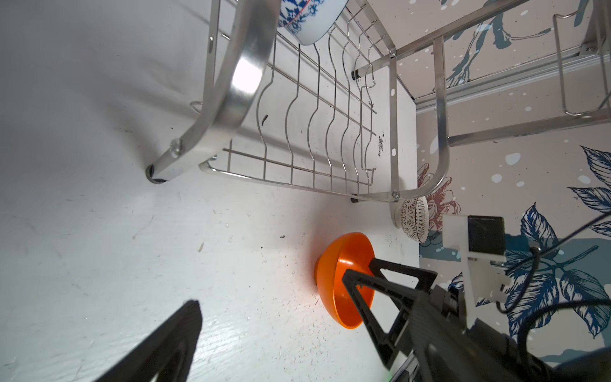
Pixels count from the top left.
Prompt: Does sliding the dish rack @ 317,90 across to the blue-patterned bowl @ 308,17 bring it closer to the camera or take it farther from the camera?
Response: Closer.

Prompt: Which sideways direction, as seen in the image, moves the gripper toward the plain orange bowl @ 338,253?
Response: Right.

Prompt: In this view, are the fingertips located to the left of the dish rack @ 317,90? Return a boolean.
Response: True

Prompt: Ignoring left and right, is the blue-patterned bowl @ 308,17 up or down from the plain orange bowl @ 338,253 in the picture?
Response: Up.

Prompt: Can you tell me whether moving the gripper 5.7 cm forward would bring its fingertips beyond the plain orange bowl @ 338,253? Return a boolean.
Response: False

